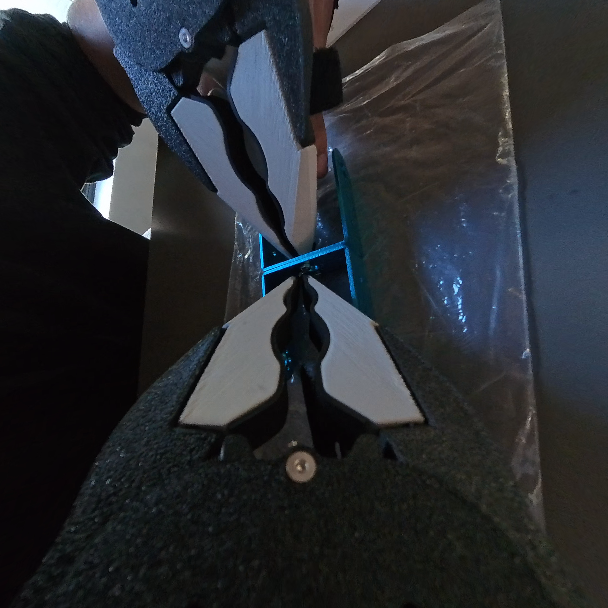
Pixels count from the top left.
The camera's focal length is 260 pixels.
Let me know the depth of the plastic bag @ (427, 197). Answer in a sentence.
Along the camera's viewing axis, the plastic bag @ (427, 197) is 13.6 cm out.

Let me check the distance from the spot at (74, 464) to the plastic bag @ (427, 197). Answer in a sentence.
The distance of the spot at (74, 464) from the plastic bag @ (427, 197) is about 31.4 cm.

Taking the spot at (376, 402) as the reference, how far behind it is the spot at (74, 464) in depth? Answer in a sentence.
How much farther the spot at (74, 464) is than the spot at (376, 402) from the camera: 13.2 cm.

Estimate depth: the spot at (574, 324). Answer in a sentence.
From the lens, the spot at (574, 324) is about 10.0 cm away.

